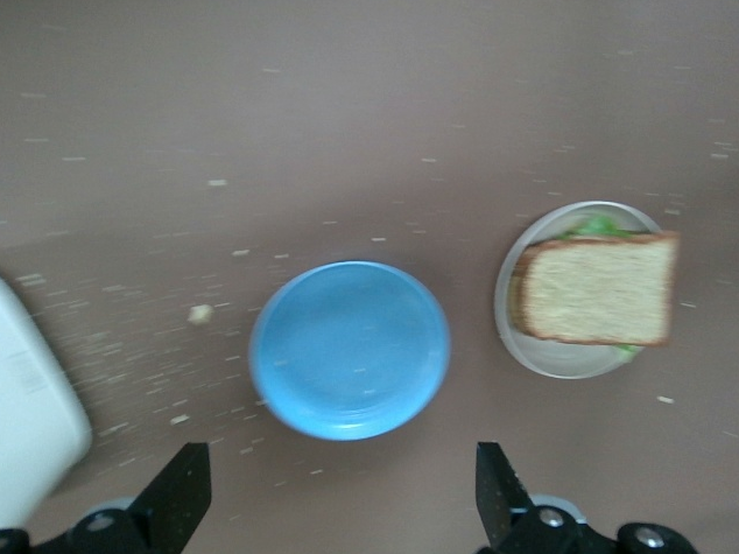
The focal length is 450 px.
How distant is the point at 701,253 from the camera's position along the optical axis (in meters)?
0.515

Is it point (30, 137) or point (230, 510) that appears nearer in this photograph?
point (30, 137)

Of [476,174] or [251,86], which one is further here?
[476,174]

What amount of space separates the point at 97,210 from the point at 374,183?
261mm

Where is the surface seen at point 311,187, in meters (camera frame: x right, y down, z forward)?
(-0.056, -0.087, 0.439)

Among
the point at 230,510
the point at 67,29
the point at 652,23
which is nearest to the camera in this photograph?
the point at 67,29

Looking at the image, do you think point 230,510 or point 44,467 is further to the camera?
point 230,510

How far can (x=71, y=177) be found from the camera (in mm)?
409

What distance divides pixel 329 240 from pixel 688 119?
399mm

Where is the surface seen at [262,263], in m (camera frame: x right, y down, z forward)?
(-0.106, -0.014, 0.451)

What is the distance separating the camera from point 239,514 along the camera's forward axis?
521 millimetres

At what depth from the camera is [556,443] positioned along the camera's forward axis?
1.818ft

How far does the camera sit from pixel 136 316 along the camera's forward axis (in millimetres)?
448

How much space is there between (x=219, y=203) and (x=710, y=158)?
0.520 meters

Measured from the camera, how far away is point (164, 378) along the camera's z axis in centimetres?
46.8

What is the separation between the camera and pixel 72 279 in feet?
1.414

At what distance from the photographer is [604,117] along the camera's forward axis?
459mm

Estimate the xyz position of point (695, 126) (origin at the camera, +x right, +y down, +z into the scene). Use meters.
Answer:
(0.346, -0.160, 0.474)

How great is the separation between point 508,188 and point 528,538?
1.359 ft

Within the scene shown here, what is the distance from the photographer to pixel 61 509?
1.607 ft

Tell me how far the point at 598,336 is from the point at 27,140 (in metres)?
0.564

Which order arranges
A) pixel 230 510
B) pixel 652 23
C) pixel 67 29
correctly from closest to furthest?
1. pixel 67 29
2. pixel 652 23
3. pixel 230 510

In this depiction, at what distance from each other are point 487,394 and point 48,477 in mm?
441
